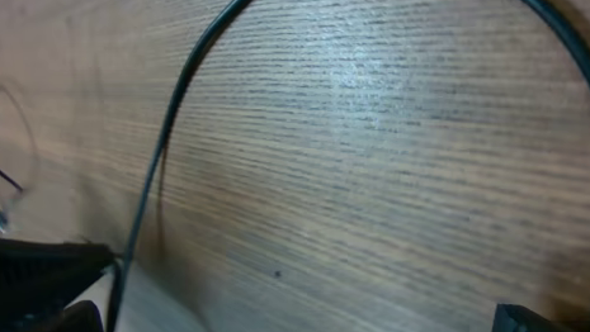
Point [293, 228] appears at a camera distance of 15.4 centimeters.
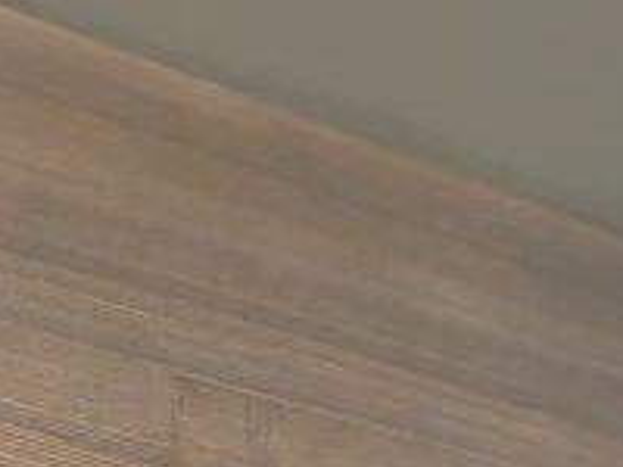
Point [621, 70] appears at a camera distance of 68.0 centimeters.
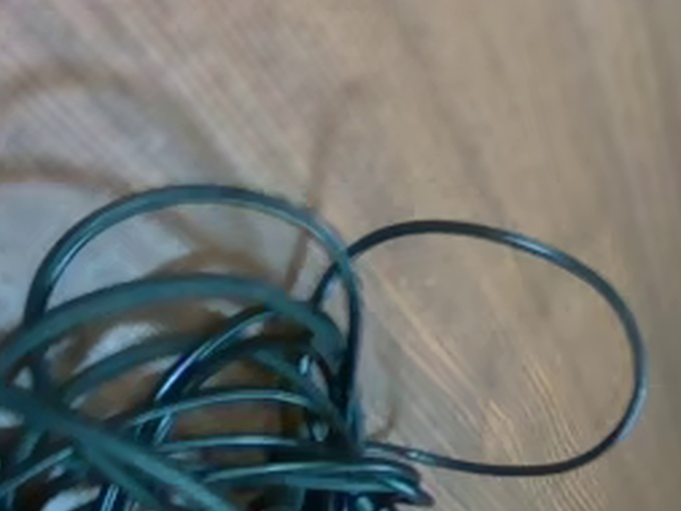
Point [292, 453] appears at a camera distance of 21.2 centimeters.
